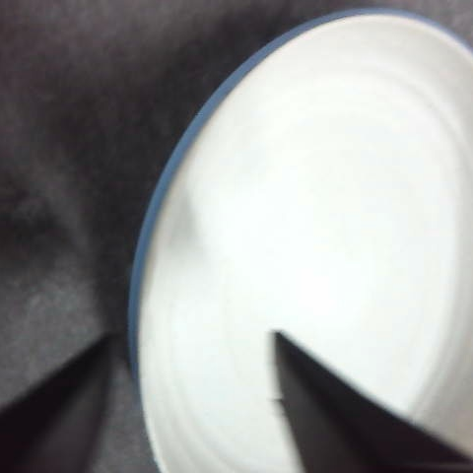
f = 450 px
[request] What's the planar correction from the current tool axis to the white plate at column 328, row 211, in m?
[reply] Lining the jaws up with the white plate requires a translation of 0.055 m right and 0.015 m up.
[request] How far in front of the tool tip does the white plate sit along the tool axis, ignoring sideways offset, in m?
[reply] Depth-wise, along the approach, the white plate lies in front of the fingers by 0.074 m.
